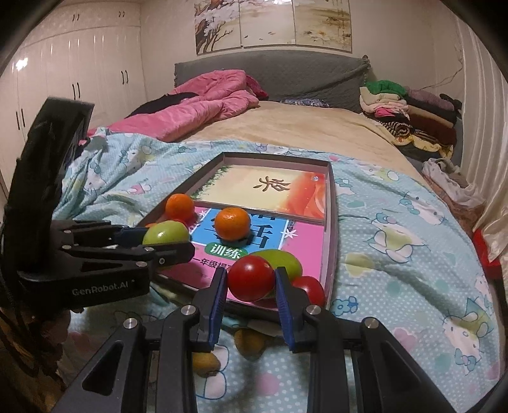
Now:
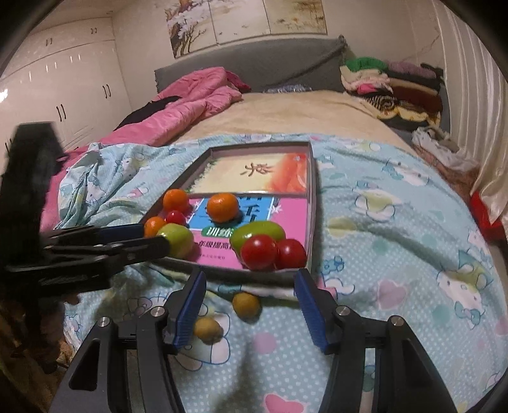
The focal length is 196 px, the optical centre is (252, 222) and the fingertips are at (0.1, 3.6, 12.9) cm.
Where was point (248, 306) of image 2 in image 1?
[251, 343]
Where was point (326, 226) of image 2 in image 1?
[343, 261]
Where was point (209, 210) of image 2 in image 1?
[217, 224]
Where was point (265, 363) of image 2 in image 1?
[265, 405]
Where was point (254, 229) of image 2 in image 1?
[267, 254]
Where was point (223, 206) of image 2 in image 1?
[234, 223]
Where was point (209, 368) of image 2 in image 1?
[202, 403]
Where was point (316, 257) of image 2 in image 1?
[330, 295]
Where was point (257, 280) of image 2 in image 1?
[265, 317]
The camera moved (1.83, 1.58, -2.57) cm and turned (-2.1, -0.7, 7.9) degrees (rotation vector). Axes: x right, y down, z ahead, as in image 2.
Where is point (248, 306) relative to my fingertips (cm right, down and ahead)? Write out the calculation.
Same point in image 1: (251, 343)
Lens distortion: too large to triangulate
Estimated depth ≈ 15.9 cm
Right of the camera ≈ -0.4 cm
Down from the camera ≈ 7.3 cm
From the fingertips = (right, down, depth) − fingertips = (-0.4, 7.3, 15.9) − (0.1, 3.6, 12.9) = (-0.5, 3.7, 3.0) cm
Would closing now pinch that exact spot? no
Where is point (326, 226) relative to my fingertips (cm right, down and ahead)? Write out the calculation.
Same point in image 1: (343, 261)
Lens distortion: too large to triangulate
Estimated depth ≈ 21.4 cm
Right of the camera ≈ 8.5 cm
Down from the camera ≈ 0.4 cm
From the fingertips = (right, down, depth) − fingertips = (8.5, 0.4, 21.4) − (0.1, 3.6, 12.9) = (8.4, -3.2, 8.5) cm
Would closing now pinch that exact spot? no
